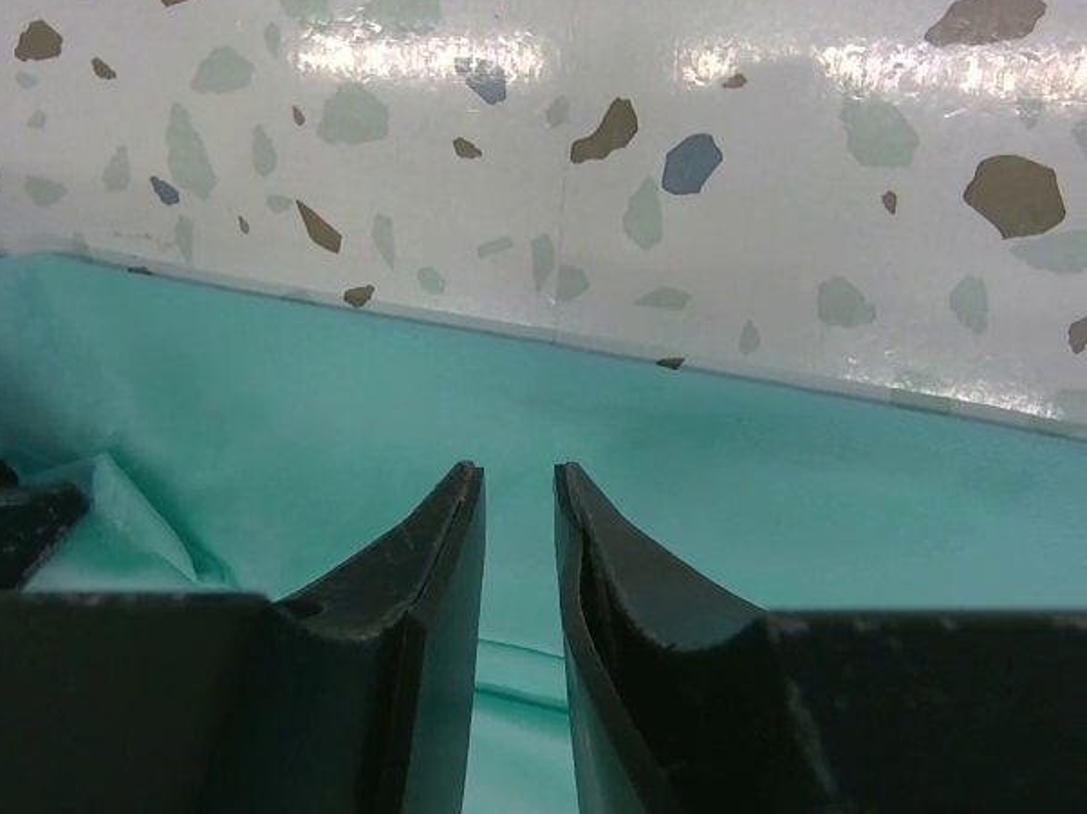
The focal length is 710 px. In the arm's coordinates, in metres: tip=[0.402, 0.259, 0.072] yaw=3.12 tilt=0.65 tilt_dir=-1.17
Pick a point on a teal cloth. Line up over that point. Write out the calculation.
Teal cloth: at (246, 435)
Spot straight below the gripper: (578, 400)
Gap right in the picture ≈ -0.112 m
Gap up in the picture ≈ -0.022 m
Picture right, in the arm's axes = (cos(yaw), sin(yaw)) = (cos(3.12), sin(3.12)) = (-1.000, 0.022)
Picture up, in the arm's axes = (-sin(yaw), cos(yaw)) = (-0.022, -1.000)
Move = gap right × picture right + gap up × picture up = -0.112 × (-1.000, 0.022) + (-0.022) × (-0.022, -1.000) = (0.112, 0.020) m
Goal = tip + move = (0.402, 0.259) + (0.112, 0.020) = (0.514, 0.279) m
Length of the move = √(0.112² + 0.020²) = 0.114 m
Lined up already (within 0.02 m)? 0.114 ≥ 0.02, so no
